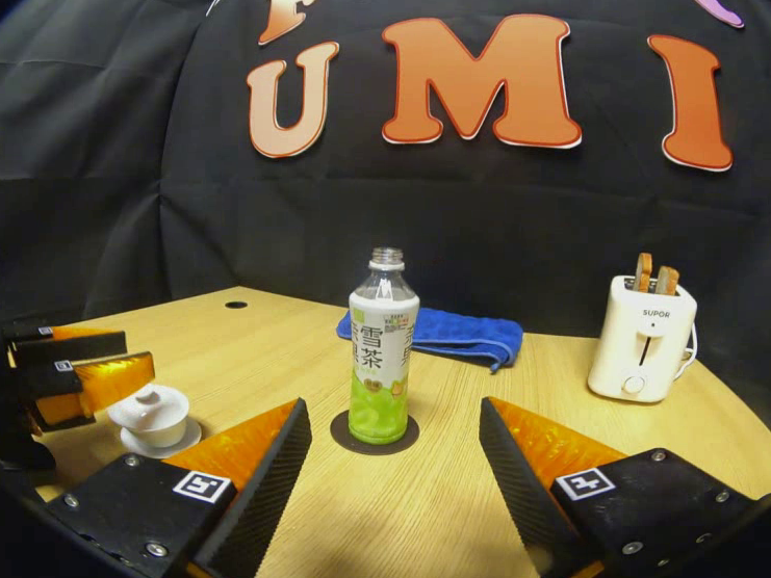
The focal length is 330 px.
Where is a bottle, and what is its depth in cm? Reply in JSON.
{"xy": [381, 350], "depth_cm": 25.2}
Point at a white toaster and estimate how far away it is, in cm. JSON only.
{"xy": [642, 340], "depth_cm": 28.8}
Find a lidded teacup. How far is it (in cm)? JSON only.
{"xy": [152, 413], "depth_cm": 19.7}
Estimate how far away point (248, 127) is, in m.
0.70
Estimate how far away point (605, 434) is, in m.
0.26
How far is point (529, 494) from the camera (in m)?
0.07
